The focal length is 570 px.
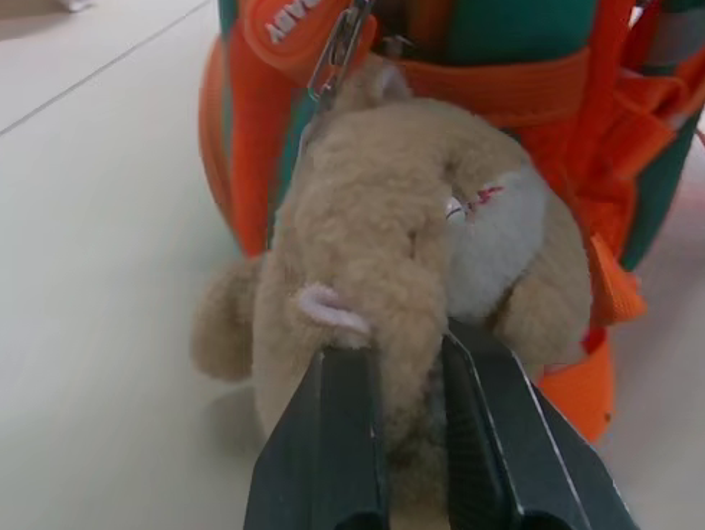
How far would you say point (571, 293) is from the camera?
103 millimetres

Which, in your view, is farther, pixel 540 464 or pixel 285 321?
pixel 285 321

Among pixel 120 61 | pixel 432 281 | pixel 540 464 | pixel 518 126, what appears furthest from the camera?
pixel 120 61

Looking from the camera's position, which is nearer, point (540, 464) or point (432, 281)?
point (540, 464)

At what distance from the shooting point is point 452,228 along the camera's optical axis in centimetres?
9.4

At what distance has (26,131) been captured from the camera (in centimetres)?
28.9

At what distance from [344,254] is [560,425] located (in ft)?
0.13

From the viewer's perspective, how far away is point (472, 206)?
9.8 centimetres

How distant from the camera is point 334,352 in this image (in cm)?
8.1

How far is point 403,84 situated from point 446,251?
0.04 m

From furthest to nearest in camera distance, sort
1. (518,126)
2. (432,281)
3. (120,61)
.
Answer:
(120,61)
(518,126)
(432,281)

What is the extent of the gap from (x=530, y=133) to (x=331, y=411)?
8.8 centimetres

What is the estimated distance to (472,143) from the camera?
0.10 metres

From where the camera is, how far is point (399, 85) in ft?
0.37

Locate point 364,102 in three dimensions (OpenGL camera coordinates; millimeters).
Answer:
(2, 30, -108)

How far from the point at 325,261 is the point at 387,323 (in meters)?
0.01

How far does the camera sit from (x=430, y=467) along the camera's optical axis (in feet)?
0.27

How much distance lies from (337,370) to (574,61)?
0.291ft

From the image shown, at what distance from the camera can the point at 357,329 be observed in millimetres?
85

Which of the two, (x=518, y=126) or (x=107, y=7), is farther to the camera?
(x=107, y=7)

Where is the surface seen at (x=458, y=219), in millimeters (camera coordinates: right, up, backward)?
(17, 7, -95)

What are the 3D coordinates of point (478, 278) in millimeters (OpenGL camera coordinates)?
(21, -2, -97)

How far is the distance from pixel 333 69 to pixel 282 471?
78 mm
